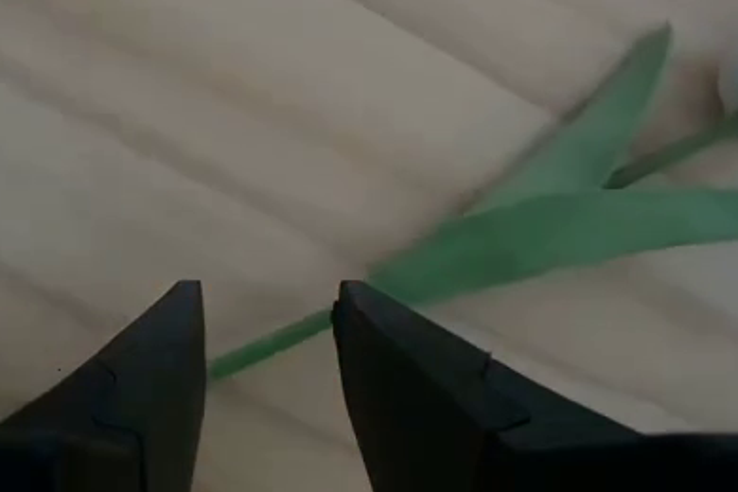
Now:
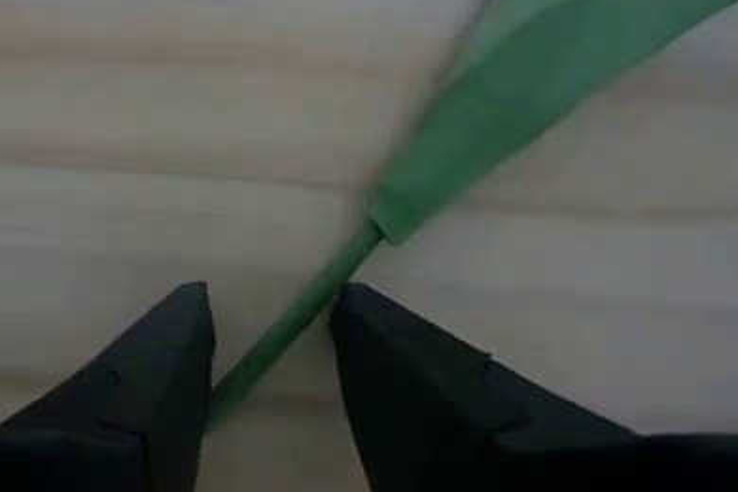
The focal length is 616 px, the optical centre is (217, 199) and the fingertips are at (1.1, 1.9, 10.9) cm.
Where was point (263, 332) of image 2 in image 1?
[259, 335]
